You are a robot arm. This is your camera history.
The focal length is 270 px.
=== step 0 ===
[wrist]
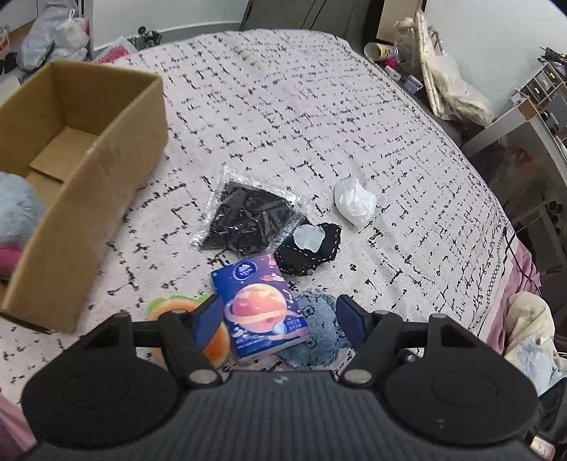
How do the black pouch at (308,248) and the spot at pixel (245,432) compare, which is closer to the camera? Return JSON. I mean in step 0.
{"estimate": "spot at pixel (245,432)"}

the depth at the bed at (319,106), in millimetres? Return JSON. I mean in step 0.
{"estimate_mm": 344}

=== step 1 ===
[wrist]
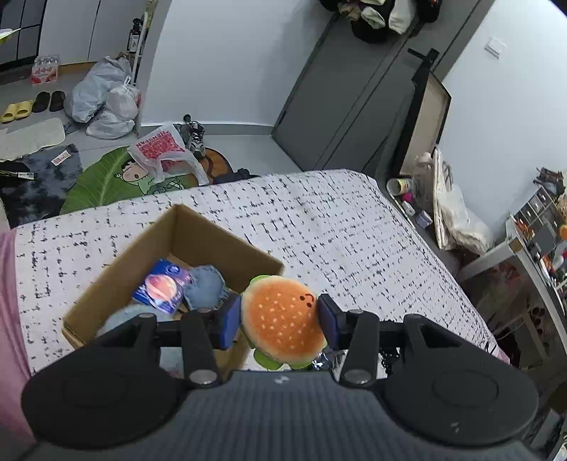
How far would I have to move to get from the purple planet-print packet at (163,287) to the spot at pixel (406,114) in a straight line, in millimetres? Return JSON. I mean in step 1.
{"estimate_mm": 862}

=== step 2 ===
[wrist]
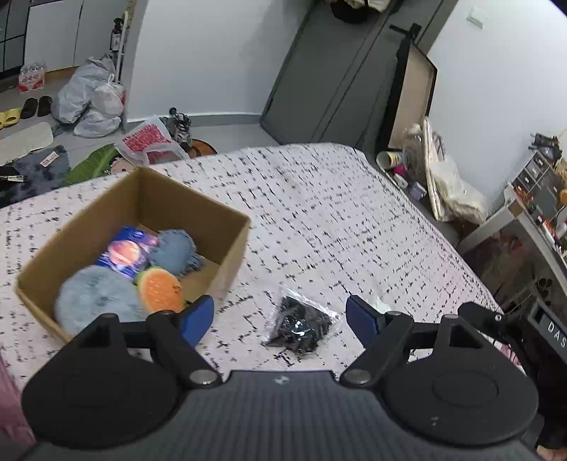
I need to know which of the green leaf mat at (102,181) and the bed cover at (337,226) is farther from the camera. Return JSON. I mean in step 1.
{"estimate": "green leaf mat"}

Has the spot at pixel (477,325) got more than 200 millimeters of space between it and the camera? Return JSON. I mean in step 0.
{"estimate": true}

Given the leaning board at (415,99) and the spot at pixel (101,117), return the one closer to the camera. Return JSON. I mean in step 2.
{"estimate": "leaning board at (415,99)"}

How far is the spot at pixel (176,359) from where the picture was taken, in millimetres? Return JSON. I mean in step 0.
{"estimate_mm": 66}

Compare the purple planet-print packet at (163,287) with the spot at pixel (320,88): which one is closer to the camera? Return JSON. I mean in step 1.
{"estimate": "purple planet-print packet at (163,287)"}

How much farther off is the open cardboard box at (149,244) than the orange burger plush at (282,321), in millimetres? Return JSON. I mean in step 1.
{"estimate_mm": 142}

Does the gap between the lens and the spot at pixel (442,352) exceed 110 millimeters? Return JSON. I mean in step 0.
{"estimate": false}

